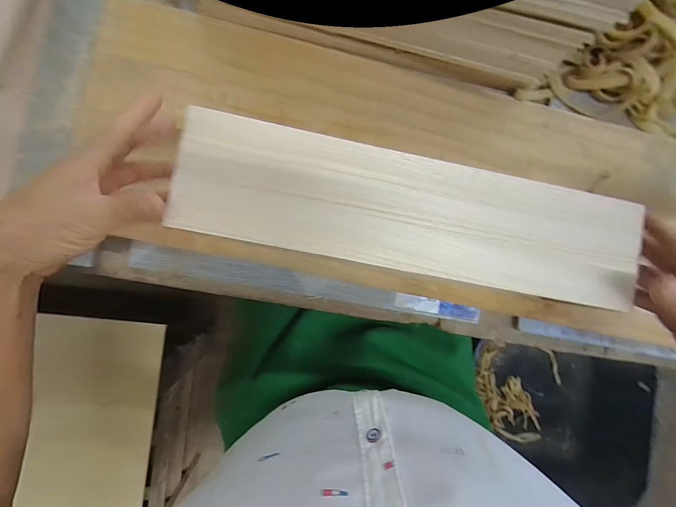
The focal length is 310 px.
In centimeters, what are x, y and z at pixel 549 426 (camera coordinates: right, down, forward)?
(79.8, 65.3, 115.8)

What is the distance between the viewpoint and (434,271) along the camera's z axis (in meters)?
0.251

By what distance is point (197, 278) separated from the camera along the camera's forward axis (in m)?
0.344

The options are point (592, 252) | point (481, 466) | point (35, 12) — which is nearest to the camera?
point (481, 466)

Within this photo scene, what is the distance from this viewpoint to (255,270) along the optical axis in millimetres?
345

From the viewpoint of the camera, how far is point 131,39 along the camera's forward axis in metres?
0.315

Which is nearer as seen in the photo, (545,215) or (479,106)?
(545,215)

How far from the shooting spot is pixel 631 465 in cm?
101.3

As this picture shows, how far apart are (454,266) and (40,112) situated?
447 mm

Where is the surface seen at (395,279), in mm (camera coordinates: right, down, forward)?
(66, 30, 351)

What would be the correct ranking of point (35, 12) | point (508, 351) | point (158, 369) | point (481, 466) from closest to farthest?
point (481, 466), point (35, 12), point (158, 369), point (508, 351)

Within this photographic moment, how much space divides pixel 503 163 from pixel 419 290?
189 mm

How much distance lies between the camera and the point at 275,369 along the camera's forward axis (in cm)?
36.3

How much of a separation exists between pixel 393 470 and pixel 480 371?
38.47 inches

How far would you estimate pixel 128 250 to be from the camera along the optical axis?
1.109 ft

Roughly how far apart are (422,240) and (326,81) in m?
0.222

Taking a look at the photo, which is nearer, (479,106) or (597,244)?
(597,244)

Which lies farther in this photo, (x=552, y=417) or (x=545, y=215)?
(x=552, y=417)

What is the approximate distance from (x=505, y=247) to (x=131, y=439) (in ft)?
2.242

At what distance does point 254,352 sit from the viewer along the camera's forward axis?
0.384m

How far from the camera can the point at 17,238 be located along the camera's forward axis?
0.187 metres

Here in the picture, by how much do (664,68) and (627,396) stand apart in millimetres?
1145

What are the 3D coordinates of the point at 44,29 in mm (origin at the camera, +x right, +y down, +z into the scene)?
(-310, -237, 325)
